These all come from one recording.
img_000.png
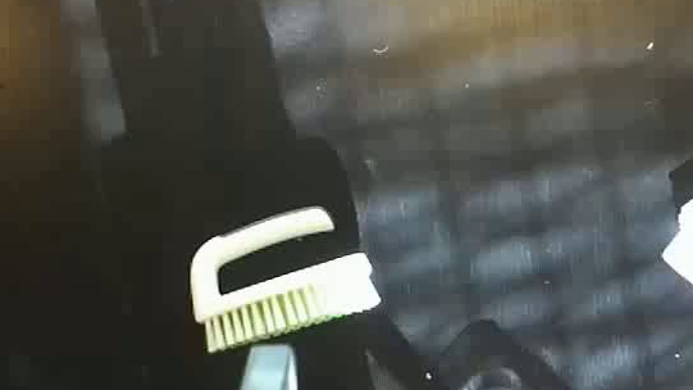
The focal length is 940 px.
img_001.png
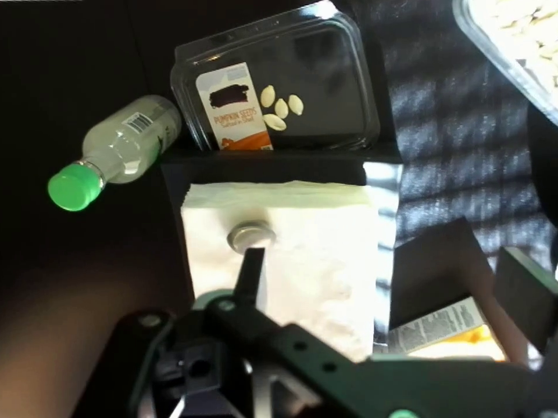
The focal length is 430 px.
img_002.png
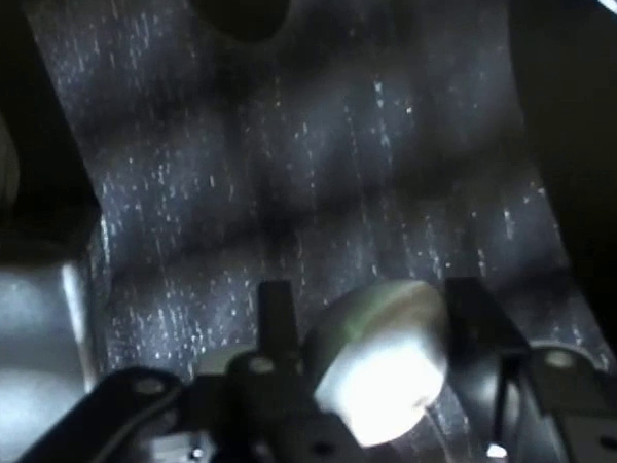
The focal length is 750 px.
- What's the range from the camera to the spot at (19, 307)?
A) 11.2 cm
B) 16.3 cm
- B
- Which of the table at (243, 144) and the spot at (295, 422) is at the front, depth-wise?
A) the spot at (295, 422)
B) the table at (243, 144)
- A
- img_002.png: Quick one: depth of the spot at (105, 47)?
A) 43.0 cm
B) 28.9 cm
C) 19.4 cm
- C
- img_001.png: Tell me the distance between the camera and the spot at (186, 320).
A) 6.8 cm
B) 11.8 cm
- B
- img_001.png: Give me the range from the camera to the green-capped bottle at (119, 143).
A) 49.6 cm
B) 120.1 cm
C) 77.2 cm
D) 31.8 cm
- D
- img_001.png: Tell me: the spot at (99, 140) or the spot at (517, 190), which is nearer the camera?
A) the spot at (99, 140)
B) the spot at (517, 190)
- A
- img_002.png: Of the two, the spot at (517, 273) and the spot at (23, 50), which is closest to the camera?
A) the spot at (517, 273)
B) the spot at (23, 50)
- B
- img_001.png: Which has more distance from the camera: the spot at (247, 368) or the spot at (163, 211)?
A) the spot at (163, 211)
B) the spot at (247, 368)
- A
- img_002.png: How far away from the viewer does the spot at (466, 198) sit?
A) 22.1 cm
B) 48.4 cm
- A
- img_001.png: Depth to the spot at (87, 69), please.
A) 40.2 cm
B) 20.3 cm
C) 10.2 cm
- A
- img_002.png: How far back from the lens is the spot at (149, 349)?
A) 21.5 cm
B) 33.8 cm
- A
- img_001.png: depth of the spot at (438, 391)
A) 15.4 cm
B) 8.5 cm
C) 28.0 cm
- B
